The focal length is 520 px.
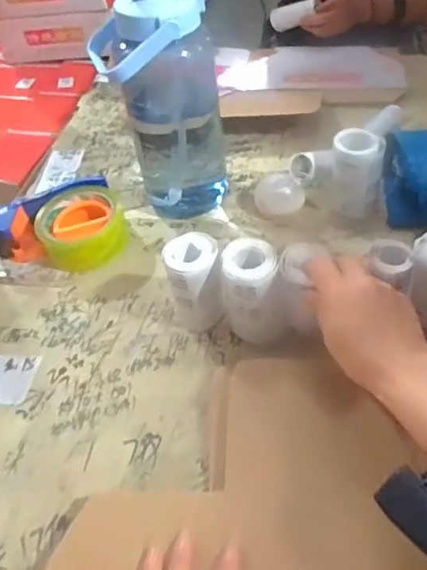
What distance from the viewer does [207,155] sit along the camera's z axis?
0.643m

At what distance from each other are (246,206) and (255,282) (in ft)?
0.749

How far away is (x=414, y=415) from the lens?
0.370m

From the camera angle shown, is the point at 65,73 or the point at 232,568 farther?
the point at 65,73

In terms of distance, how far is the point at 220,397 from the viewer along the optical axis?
48.9cm

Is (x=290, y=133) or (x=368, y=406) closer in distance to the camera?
(x=368, y=406)

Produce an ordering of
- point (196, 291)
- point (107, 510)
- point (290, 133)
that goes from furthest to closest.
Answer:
point (290, 133) → point (196, 291) → point (107, 510)

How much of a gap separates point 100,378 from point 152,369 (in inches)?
1.95

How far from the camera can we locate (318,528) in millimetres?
418

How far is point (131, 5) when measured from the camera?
49.2 cm

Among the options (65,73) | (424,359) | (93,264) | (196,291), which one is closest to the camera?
(424,359)

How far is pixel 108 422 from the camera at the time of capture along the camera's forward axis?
51.2cm

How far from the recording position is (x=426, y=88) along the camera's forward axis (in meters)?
0.842

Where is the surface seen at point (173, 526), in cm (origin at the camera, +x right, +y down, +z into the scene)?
(-2.7, 17.5, 43.7)

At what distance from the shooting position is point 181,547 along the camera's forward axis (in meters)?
0.422

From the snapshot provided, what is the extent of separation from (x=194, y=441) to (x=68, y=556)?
0.120 meters

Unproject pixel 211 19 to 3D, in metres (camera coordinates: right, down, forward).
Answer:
(-0.006, -0.674, 1.237)

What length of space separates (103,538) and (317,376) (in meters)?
0.208

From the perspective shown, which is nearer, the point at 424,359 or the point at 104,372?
the point at 424,359

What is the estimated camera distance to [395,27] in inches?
39.20

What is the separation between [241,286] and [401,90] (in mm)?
537

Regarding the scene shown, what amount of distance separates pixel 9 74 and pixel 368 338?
1082 millimetres

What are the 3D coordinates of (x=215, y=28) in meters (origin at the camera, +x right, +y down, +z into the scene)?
(0.005, -0.659, 1.253)
